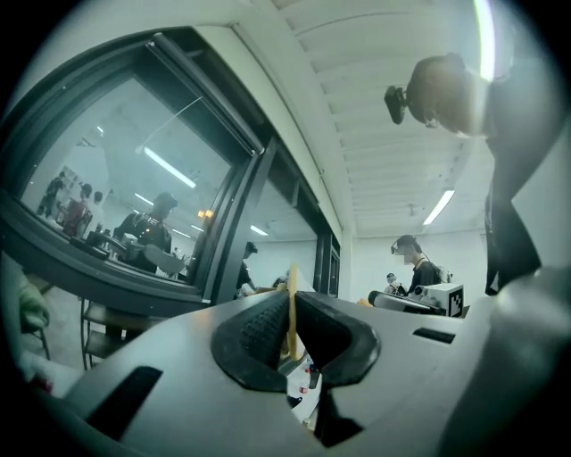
I want to know how far point (315, 245) is from the camera. (Unit: cm) Use a full sentence.
The z-distance from the camera to point (315, 245) is 228cm.

Of point (409, 231) and point (384, 203), which is a longer way from the camera? Use a full sentence.
Between point (409, 231) and point (384, 203), the greater distance from the camera belongs to point (409, 231).

farther from camera: point (381, 318) than point (307, 145)?
No

